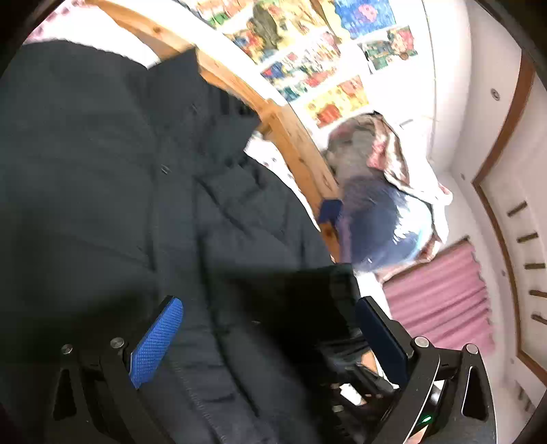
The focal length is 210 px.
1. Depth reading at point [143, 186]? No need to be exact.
0.17 m.
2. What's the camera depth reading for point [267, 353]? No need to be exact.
0.18 m.
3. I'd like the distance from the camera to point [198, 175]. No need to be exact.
0.26 m.
